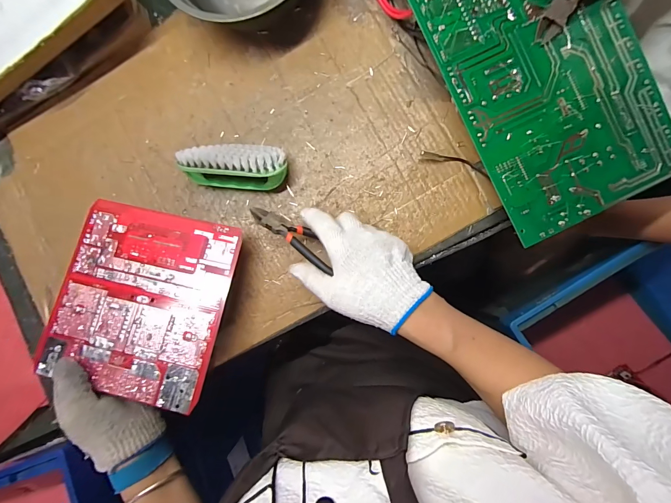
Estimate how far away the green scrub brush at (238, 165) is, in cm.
38.6
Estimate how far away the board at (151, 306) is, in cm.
36.3
